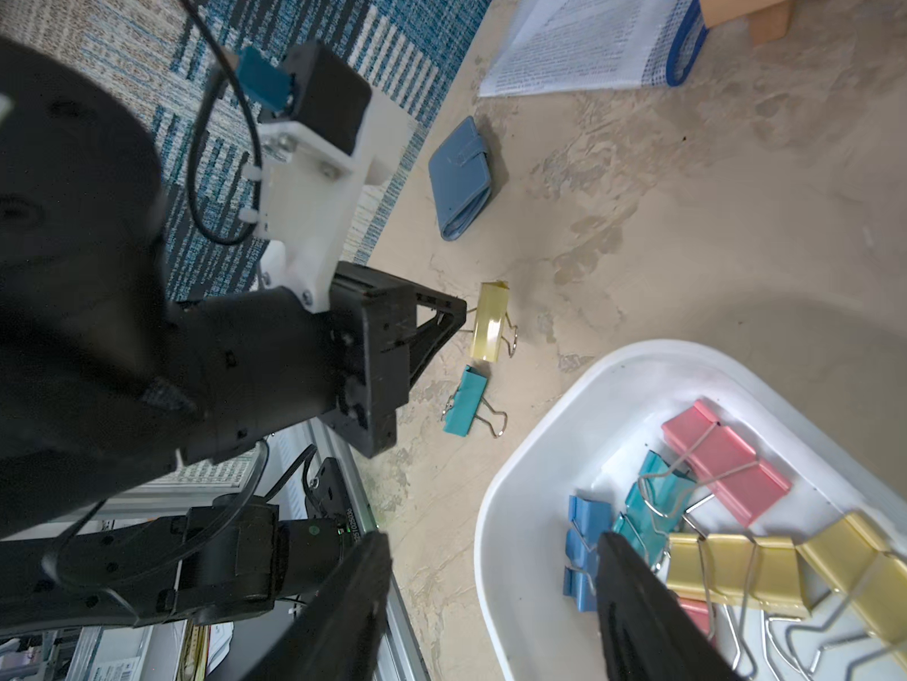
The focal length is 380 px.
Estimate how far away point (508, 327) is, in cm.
32.1
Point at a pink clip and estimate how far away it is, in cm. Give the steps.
Position in the image: (754, 488)
Endpoints: (702, 480), (743, 441)
Apparent size = √((743 - 702)² + (480 - 441)²) = 57 px
Actual size ≈ 2.7 cm
Distance from the camera = focal length × actual size / apparent size = 380 × 2.7 / 57 = 18.0 cm
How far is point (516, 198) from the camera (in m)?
0.350
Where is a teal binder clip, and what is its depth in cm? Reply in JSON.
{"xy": [466, 400], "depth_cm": 31.4}
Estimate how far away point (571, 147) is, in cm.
31.6
